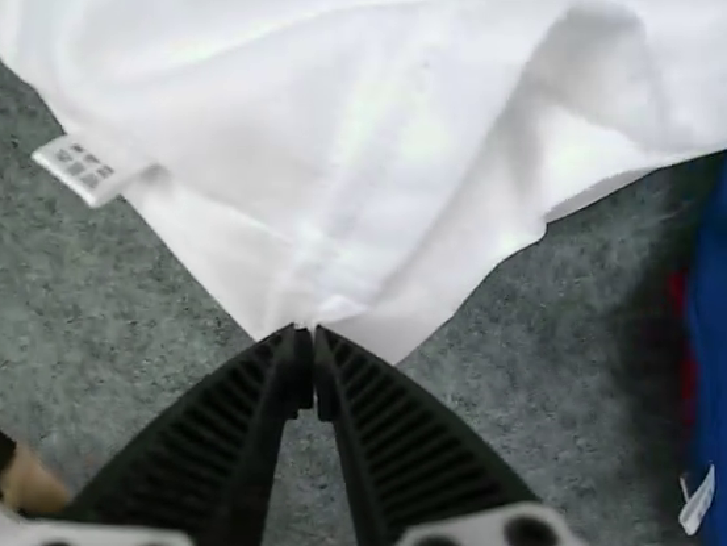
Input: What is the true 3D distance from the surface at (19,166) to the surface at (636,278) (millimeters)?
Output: Roughly 182 mm.
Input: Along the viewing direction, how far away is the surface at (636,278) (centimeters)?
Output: It's roughly 18.1 cm from the lens.
